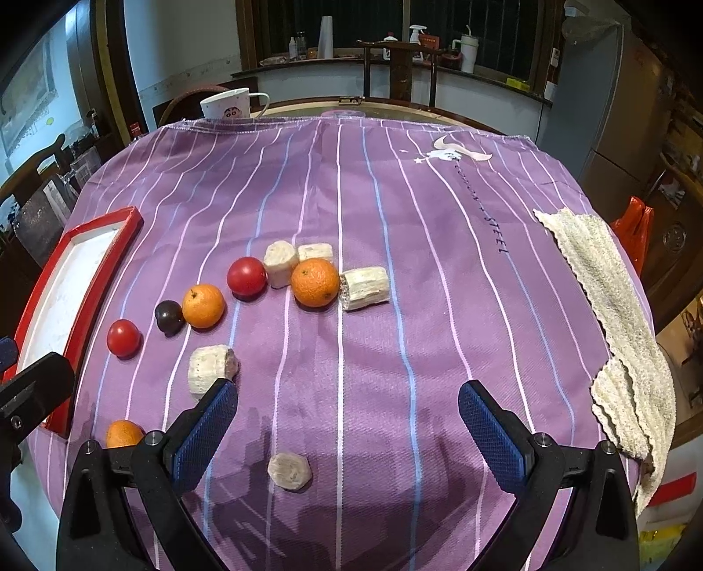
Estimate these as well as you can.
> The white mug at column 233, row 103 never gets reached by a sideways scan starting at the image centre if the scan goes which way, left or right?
Right.
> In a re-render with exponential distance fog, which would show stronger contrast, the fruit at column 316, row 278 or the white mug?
The fruit.
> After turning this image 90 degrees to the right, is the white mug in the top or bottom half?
Top.
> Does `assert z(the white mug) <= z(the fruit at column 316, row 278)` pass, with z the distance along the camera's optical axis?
No.
